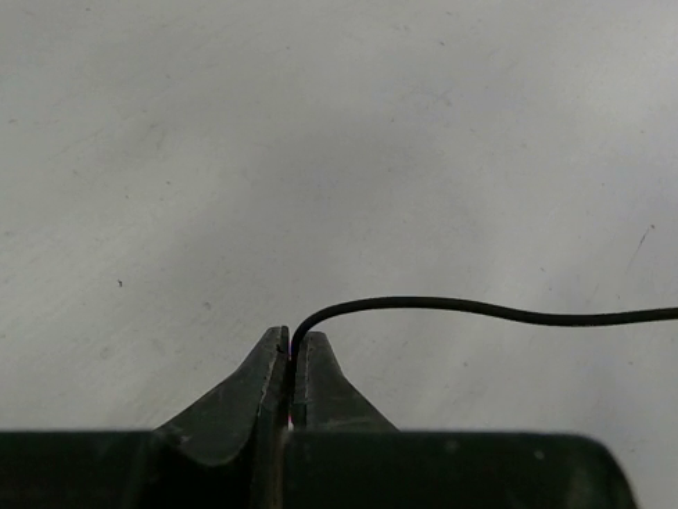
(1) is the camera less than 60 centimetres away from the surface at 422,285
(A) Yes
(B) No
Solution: A
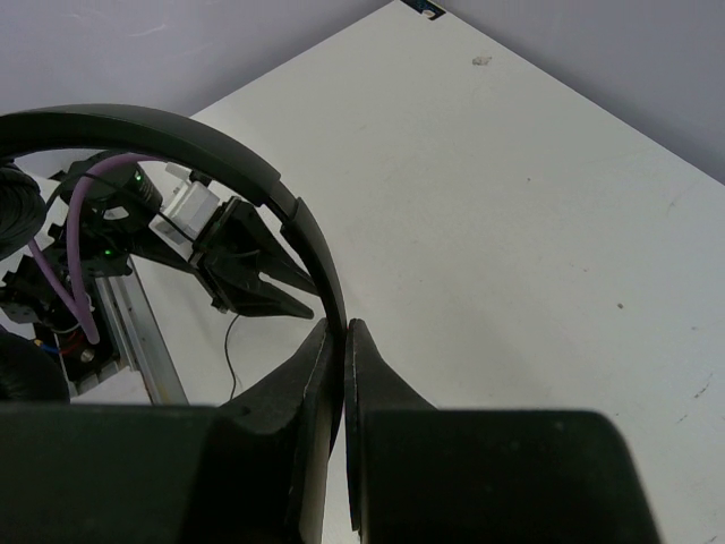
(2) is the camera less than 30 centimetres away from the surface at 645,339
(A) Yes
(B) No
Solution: B
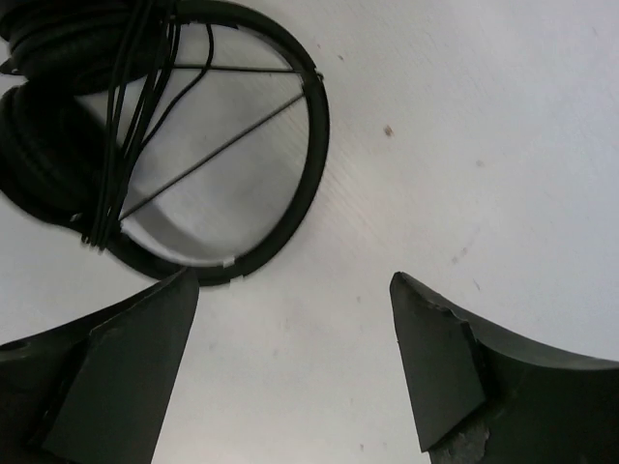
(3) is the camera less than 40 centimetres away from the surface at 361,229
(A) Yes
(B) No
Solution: A
